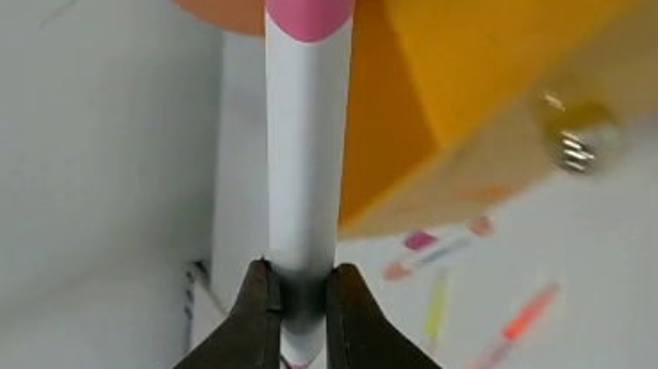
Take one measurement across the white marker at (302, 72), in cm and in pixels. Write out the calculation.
Real size ≈ 1.2 cm
Endpoints: (266, 72), (348, 72)
Size in the image = 348 − 266 = 82 px
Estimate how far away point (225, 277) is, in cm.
87.2
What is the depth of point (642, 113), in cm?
23.4
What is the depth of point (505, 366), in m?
0.453
